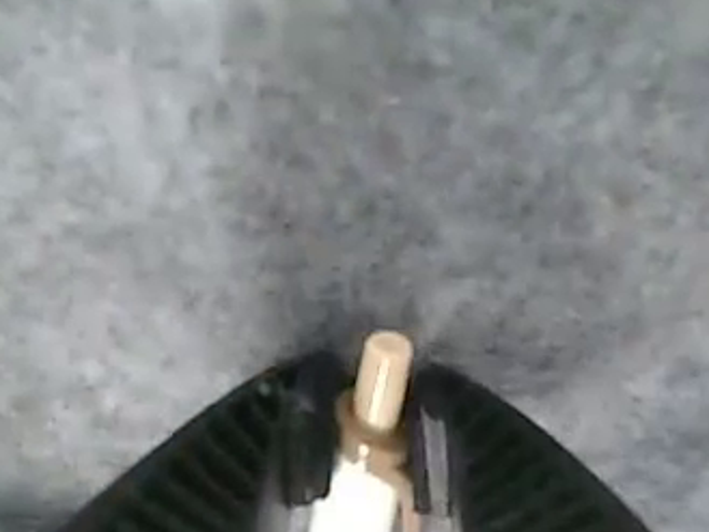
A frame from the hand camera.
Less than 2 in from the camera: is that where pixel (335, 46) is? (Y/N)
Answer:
N.
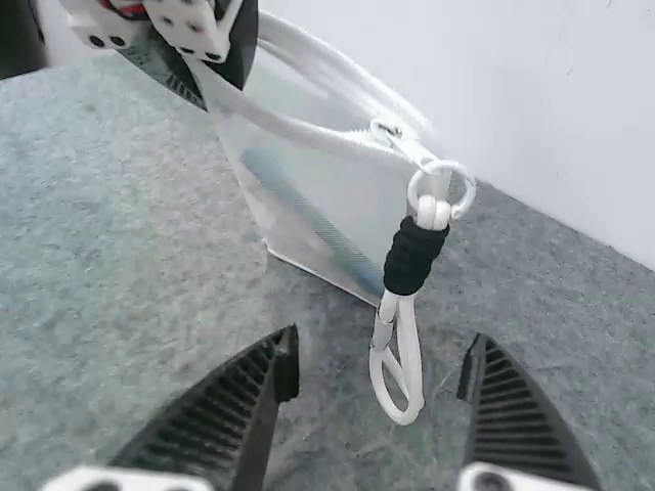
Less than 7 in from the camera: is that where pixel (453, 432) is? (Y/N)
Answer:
N.
